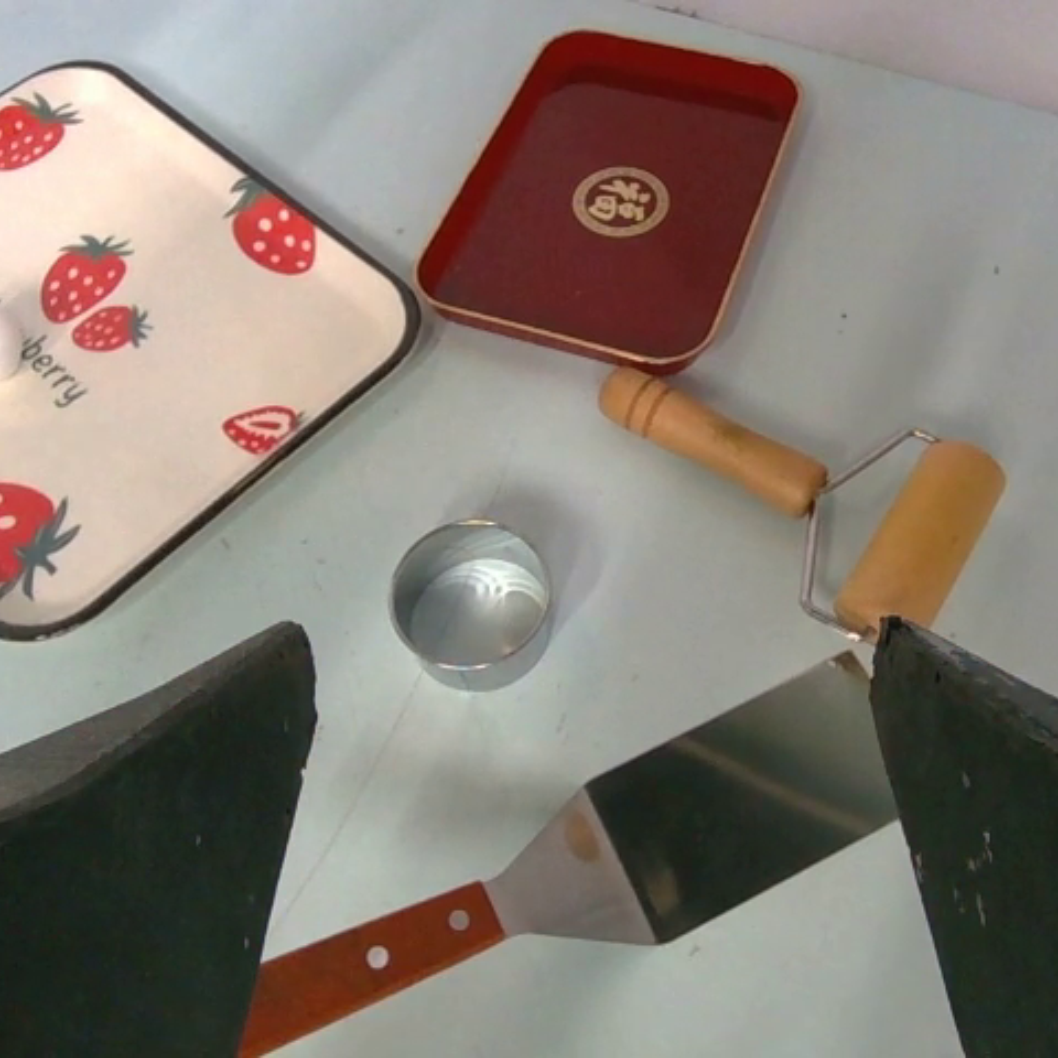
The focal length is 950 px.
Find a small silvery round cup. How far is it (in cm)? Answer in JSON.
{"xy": [470, 600], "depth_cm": 43.8}
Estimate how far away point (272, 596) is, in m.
0.445
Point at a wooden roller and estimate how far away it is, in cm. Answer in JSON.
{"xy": [920, 536], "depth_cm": 40.9}
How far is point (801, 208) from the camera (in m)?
0.543
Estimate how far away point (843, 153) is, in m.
0.562
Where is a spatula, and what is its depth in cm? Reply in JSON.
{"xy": [710, 805], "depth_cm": 39.3}
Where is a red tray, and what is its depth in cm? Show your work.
Position in the image: (611, 199)
Edge pixels: (487, 147), (748, 243)
Size in pixels = sqrt((748 - 487)^2 + (243 - 147)^2) = 278 px
Actual size: about 16.8 cm
Depth = focal length * actual size / size in pixels = 950 * 16.8 / 278 = 57.4 cm
